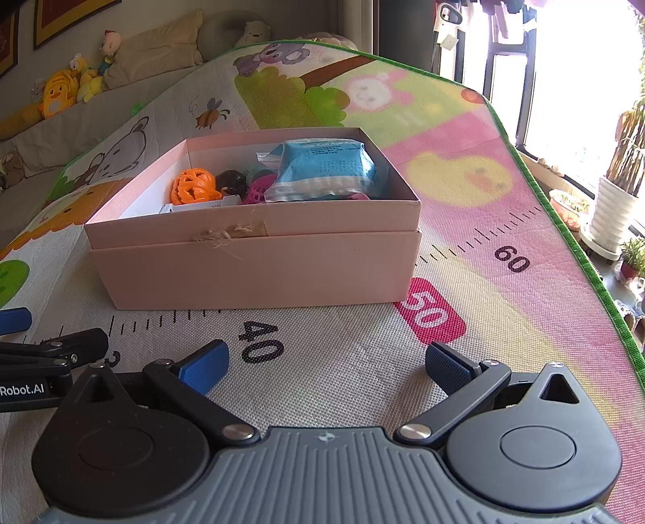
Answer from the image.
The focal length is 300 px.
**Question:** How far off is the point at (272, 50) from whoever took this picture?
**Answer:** Around 49.0cm

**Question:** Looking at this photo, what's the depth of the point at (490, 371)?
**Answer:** Around 8.0cm

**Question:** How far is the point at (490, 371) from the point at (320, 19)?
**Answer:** Around 144.7cm

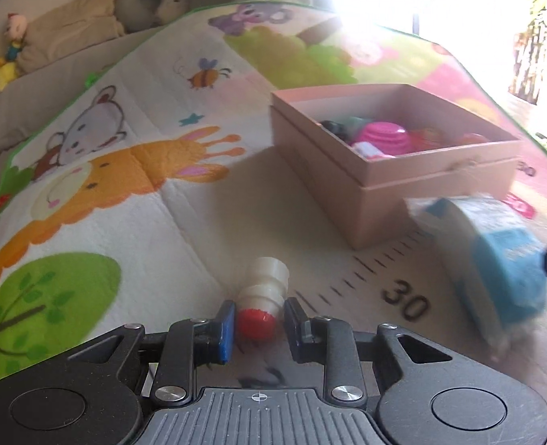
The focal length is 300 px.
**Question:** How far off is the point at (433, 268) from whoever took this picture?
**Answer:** Around 19.0cm

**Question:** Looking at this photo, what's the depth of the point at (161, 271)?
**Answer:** Around 20.4cm

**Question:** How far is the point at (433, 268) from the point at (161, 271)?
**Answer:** Around 19.6cm

